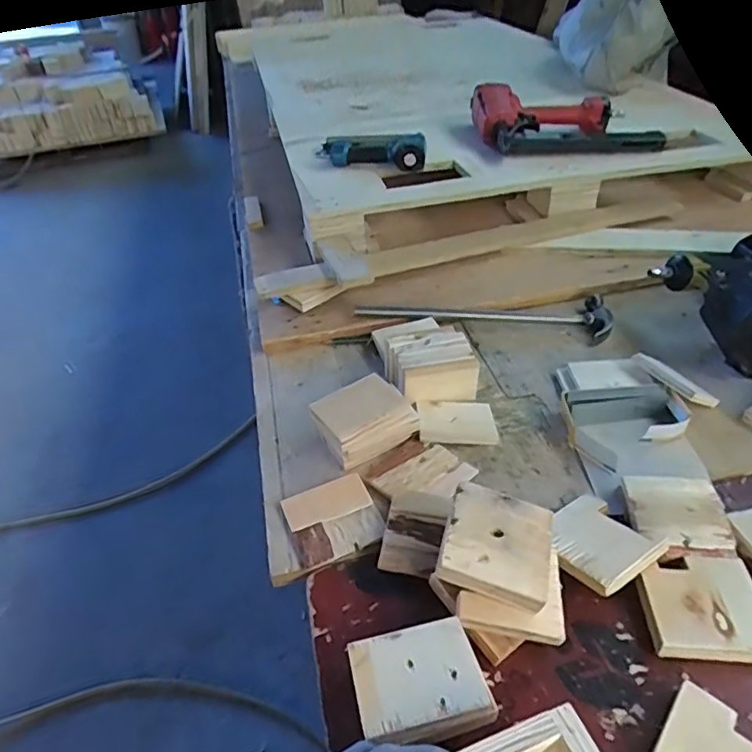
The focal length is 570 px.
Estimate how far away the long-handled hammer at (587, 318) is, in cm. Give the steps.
Edges: (355, 315), (613, 315)
Real size across the line of sight ≈ 37.2 cm
Size in the image = 613 - 355 = 258 px
Distance from the camera = focal length * real size / size in the image = 570 * 37.2 / 258 = 82.2 cm
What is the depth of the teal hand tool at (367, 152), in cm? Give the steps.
Edges: (322, 154), (426, 148)
Real size across the line of sight ≈ 19.2 cm
Size in the image = sqrt((426 - 322)^2 + (154 - 148)^2) = 104 px
Distance from the camera = focal length * real size / size in the image = 570 * 19.2 / 104 = 105.2 cm
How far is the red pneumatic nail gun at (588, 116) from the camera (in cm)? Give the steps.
Edges: (478, 131), (663, 133)
Real size across the line of sight ≈ 35.9 cm
Size in the image = sqrt((663 - 478)^2 + (133 - 131)^2) = 185 px
Distance from the camera = focal length * real size / size in the image = 570 * 35.9 / 185 = 110.6 cm
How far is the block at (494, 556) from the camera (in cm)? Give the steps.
Edges: (445, 529), (549, 562)
Real size across the line of sight ≈ 9.3 cm
Size in the image = sqrt((549 - 445)^2 + (562 - 529)^2) = 109 px
Distance from the camera = focal length * real size / size in the image = 570 * 9.3 / 109 = 48.6 cm
